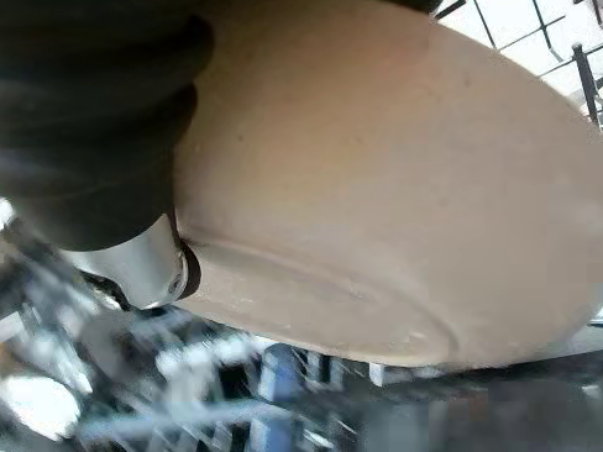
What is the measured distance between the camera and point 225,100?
0.09m

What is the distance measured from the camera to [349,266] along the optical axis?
0.11 m

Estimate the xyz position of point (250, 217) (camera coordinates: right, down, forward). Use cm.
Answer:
(-1.4, -0.2, 10.3)

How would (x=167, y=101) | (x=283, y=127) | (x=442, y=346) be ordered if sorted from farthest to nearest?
(x=442, y=346), (x=283, y=127), (x=167, y=101)

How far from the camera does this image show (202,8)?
70 millimetres

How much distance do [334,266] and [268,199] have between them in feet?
0.09

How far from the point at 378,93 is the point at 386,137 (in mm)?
10

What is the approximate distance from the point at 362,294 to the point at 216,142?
0.07 meters

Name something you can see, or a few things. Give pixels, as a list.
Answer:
- plate (418, 190)

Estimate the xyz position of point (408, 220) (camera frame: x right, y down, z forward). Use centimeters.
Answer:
(2.7, -0.1, 10.3)

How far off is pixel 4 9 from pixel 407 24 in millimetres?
67

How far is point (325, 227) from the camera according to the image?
102 mm

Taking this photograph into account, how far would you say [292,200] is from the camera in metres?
0.10

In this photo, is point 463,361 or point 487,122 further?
point 463,361

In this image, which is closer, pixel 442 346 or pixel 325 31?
pixel 325 31

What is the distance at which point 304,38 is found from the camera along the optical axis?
3.08 inches

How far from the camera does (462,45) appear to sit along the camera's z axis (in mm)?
82

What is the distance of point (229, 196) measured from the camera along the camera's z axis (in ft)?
0.33
